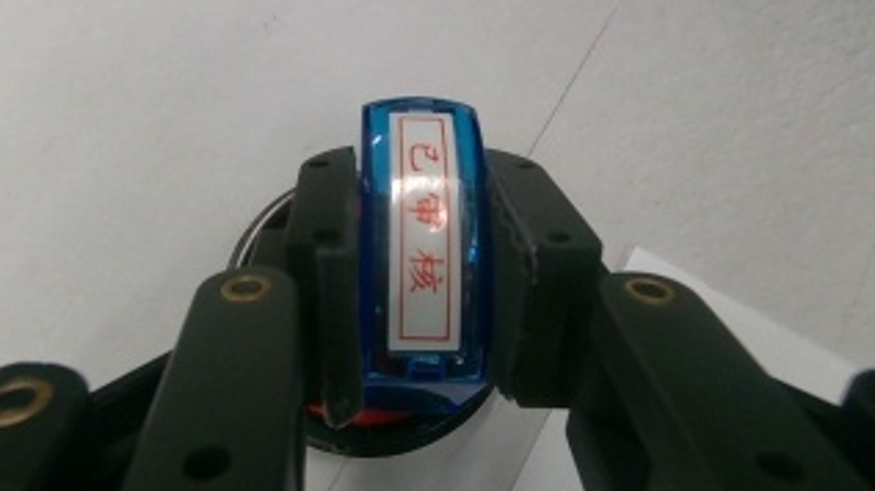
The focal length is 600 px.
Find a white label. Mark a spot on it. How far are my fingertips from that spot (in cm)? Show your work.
Where the fingertips would meet: at (401, 233), depth: about 10.8 cm
White label: at (426, 180), depth: about 10.3 cm
Forward = object depth - fingertip depth = 10.3 - 10.8 = -0.5 cm
Right of the fingertips: about 0.4 cm
Down from the fingertips: about -0.9 cm
Straight-line distance = sqrt(forward^2 + right^2 + down^2) = sqrt((-0.5)^2 + 0.4^2 + (-0.9)^2) = 1.1 cm
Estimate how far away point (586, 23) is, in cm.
18.0
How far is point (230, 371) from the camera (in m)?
0.065
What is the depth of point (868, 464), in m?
0.062
